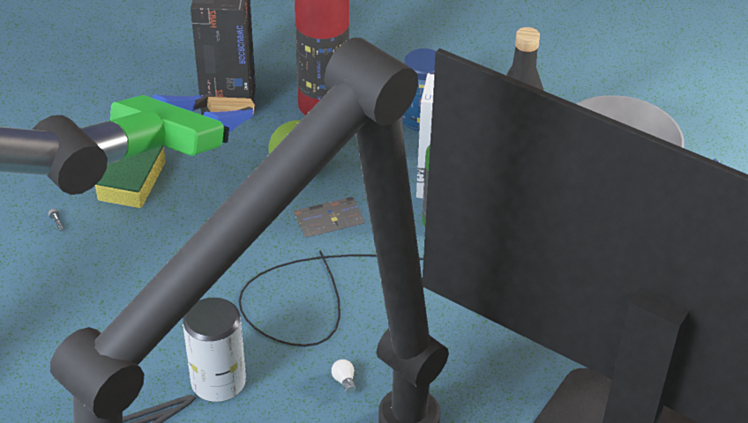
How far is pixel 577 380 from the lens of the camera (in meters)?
1.624

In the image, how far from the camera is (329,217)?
182.7 centimetres

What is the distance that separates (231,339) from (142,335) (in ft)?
1.350

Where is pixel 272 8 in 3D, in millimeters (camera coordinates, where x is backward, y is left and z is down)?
(-2160, 164, -327)

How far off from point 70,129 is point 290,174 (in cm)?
37.9

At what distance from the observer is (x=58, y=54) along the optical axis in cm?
207.0

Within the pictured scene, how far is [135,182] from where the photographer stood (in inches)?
71.59

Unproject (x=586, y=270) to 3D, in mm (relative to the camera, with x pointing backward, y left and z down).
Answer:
(-1402, -222, 62)

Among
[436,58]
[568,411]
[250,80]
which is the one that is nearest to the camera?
[436,58]

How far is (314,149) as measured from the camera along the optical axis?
112.4 cm

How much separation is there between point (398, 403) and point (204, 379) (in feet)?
0.762

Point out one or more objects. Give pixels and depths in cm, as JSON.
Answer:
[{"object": "bulb", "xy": [344, 374], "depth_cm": 161.0}]

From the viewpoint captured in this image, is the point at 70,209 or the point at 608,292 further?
the point at 70,209

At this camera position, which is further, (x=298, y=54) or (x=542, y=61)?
(x=542, y=61)

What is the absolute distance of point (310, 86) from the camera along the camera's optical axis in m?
1.930

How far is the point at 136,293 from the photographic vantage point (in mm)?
1726

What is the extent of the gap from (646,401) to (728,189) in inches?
12.03

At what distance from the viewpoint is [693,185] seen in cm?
124.8
